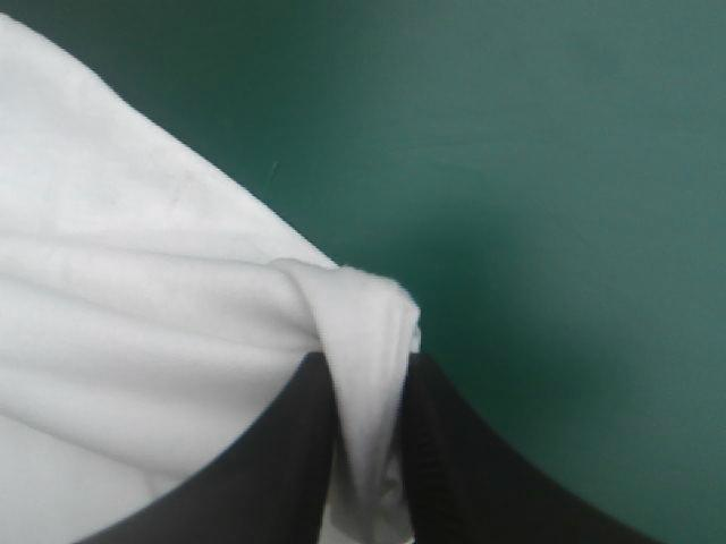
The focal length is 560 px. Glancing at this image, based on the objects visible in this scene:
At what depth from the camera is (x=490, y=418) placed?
0.163 meters

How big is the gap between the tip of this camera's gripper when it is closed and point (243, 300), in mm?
44

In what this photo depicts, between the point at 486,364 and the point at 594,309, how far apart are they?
34 mm

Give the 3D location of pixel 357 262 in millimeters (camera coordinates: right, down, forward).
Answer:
(-1, 5, 169)

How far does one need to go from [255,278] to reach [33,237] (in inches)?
3.09

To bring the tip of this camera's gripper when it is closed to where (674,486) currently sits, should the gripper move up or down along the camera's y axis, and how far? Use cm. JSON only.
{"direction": "down", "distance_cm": 3.3}

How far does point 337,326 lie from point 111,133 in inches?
4.23

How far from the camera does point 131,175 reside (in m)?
0.177

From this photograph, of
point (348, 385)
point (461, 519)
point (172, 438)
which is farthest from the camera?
point (172, 438)

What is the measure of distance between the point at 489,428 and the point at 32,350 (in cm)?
13.3

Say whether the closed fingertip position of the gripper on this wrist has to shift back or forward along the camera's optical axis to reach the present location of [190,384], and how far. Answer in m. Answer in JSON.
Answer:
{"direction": "forward", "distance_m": 0.028}

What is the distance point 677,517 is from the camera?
15.3 cm

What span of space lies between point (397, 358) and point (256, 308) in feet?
0.147

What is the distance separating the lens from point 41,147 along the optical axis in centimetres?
17.9

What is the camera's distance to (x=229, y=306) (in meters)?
0.149

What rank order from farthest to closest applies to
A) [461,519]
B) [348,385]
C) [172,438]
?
[172,438] > [348,385] > [461,519]

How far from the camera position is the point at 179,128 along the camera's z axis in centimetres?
17.9

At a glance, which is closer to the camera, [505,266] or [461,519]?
[461,519]

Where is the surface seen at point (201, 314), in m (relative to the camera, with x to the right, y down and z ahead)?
(-0.044, 0.019, 0.153)

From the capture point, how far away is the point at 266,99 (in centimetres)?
17.4

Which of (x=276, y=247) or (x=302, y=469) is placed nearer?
(x=302, y=469)

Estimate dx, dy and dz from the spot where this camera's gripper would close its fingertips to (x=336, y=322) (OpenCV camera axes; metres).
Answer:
(-0.007, -0.015, 0.001)

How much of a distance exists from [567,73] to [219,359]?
0.124 meters

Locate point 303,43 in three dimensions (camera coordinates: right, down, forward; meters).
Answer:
(-0.018, -0.062, 0.172)

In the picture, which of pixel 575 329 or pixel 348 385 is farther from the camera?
pixel 575 329

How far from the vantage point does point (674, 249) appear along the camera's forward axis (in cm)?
15.3

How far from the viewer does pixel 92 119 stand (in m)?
0.179
